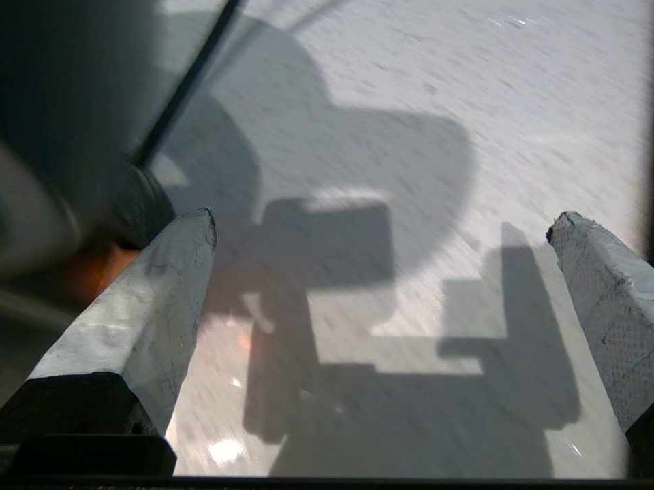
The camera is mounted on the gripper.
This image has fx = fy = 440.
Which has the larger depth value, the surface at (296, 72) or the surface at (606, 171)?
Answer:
the surface at (296, 72)
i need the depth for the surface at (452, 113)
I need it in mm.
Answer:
185 millimeters
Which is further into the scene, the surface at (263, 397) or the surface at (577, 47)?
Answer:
the surface at (577, 47)
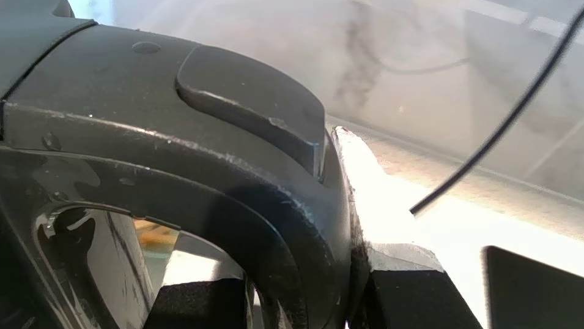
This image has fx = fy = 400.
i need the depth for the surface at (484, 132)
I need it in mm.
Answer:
443 millimeters
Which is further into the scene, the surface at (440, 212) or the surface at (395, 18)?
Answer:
the surface at (440, 212)
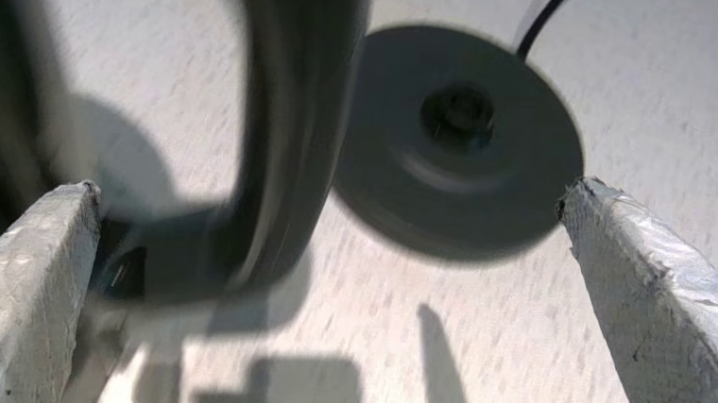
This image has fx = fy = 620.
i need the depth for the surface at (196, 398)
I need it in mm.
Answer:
230 millimeters
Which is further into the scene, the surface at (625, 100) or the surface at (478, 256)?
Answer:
the surface at (625, 100)
